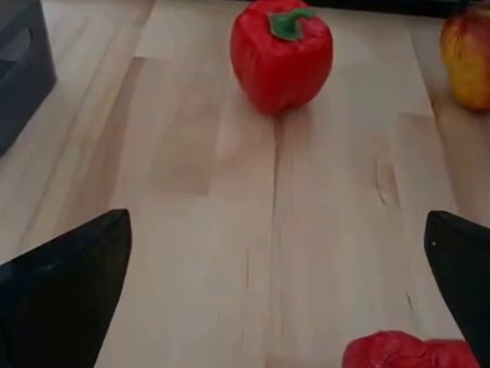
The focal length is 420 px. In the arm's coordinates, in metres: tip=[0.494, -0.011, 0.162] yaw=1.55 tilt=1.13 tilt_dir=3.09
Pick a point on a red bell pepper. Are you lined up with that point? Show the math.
Red bell pepper: pixel (280, 40)
Spot straight below the gripper: below the picture
Offset right in the picture ≈ 0.017 m
Offset up in the picture ≈ 0.212 m
Picture right, in the arm's axes = (cos(yaw), sin(yaw)) = (cos(1.55), sin(1.55)) = (0.021, 1.000)
Picture up, in the arm's axes = (-sin(yaw), cos(yaw)) = (-1.000, 0.021)
Move = offset right × picture right + offset up × picture up = 0.017 × (0.021, 1.000) + 0.212 × (-1.000, 0.021) = (-0.212, 0.021) m
New position = tip + move = (0.494, -0.011) + (-0.212, 0.021) = (0.282, 0.010) m
Distance to move = √((-0.212)² + 0.021²) = 0.213 m
Lined up (within 0.02 m)? 0.213 ≥ 0.02, so no
